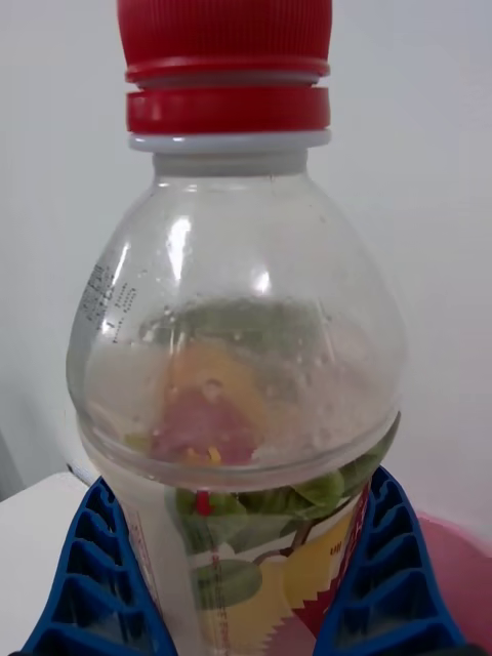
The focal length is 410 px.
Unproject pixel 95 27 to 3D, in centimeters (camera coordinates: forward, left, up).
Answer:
(38.9, 14.3, 29.7)

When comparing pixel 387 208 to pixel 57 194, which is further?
pixel 57 194

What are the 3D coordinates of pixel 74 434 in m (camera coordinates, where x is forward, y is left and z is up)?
(0.799, 0.334, -0.205)

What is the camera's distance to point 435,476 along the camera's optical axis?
0.276 m

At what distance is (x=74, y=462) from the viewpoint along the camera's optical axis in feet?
2.823

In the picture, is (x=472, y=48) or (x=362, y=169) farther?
(x=362, y=169)

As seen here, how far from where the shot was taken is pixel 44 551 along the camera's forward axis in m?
0.640

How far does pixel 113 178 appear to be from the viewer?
0.442 metres

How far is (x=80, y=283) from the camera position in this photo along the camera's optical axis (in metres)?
0.582

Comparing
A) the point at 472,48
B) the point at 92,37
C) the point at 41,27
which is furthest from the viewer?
the point at 41,27

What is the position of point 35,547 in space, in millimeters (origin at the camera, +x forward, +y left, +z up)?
(652, 338, -355)

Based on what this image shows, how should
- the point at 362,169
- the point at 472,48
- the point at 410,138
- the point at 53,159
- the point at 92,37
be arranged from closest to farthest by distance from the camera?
1. the point at 472,48
2. the point at 410,138
3. the point at 362,169
4. the point at 92,37
5. the point at 53,159

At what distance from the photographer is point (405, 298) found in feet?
0.832

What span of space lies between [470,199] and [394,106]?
0.069m

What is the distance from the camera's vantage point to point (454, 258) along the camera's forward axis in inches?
8.96

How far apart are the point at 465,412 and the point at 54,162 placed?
1.796 feet

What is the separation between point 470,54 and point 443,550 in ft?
0.970

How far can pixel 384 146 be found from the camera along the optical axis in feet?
0.773

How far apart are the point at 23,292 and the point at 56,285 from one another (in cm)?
17.1

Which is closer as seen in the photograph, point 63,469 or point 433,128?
point 433,128

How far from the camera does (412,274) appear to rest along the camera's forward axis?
246mm
